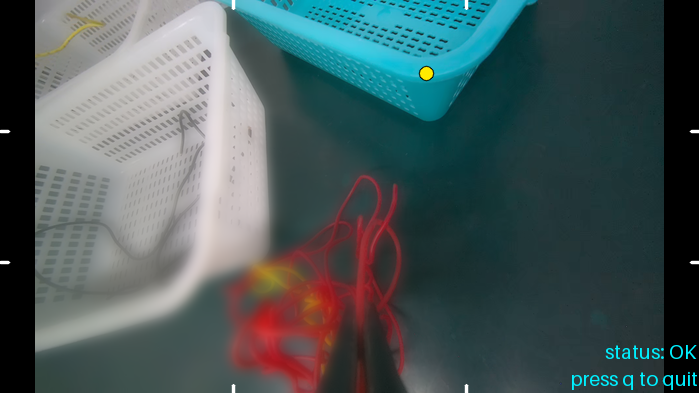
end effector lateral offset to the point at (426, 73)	Right by 4.0 centimeters
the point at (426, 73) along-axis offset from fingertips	8.6 centimeters
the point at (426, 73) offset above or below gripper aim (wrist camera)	Up by 8.8 centimeters
